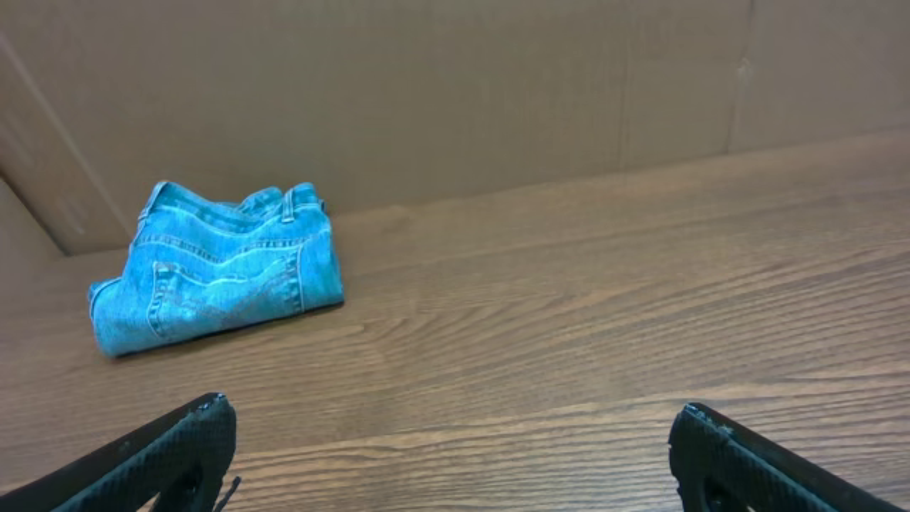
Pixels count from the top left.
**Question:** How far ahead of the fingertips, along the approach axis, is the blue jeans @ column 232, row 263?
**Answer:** 32.6 centimetres

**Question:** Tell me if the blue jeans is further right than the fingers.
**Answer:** no

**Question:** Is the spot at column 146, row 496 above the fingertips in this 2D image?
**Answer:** no

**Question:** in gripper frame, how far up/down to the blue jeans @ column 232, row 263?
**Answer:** 12.9 centimetres down

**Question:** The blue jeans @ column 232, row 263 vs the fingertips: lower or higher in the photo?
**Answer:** higher

